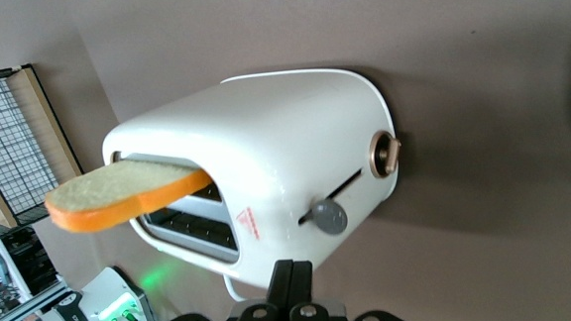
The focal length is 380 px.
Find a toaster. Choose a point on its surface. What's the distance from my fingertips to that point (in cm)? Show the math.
Where the fingertips would meet: pixel (297, 276), depth ≈ 15.5 cm
Toaster: pixel (295, 147), depth ≈ 24.3 cm
Ahead = object depth - fingertip depth = 24.3 - 15.5 = 8.8 cm
Right of the fingertips ≈ -0.7 cm
Down from the fingertips ≈ -5.2 cm
Total distance = √(ahead² + right² + down²) = √(8.8² + (-0.7)² + (-5.2)²) = 10.2 cm
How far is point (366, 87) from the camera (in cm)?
31.8
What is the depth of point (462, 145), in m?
0.316
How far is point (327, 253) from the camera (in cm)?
26.8
